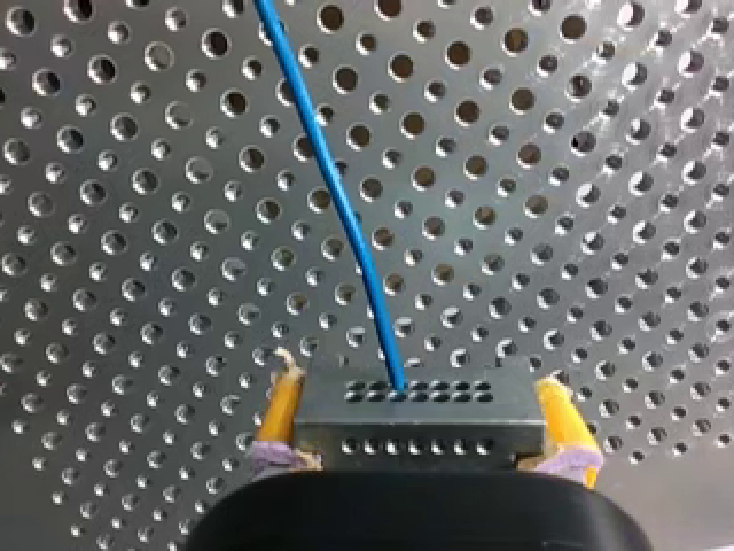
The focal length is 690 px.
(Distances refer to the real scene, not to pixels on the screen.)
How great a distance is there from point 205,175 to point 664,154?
0.533 feet

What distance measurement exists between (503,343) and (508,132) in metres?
0.085

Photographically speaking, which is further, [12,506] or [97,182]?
[12,506]

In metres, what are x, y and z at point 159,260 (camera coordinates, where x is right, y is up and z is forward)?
(-0.075, 0.005, 0.258)

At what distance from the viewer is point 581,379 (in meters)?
0.275

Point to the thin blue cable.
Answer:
[347,216]

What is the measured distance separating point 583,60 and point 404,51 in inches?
2.33

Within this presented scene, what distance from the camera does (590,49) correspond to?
22.5 centimetres

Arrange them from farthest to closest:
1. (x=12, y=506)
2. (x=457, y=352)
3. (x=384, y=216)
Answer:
(x=12, y=506), (x=457, y=352), (x=384, y=216)

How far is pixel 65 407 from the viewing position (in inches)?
11.16

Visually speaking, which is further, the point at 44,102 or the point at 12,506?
the point at 12,506

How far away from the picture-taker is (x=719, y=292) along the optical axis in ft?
0.845

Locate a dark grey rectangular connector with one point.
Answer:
(416, 441)

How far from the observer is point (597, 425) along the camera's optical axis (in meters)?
0.285

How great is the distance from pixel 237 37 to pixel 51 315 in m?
0.125

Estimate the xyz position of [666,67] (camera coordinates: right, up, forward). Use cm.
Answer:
(9.9, 6.9, 22.7)

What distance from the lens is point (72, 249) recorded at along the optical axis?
0.260m

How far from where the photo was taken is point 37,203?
252 mm

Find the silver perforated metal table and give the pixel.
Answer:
[666,173]

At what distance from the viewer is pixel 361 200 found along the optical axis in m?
0.248
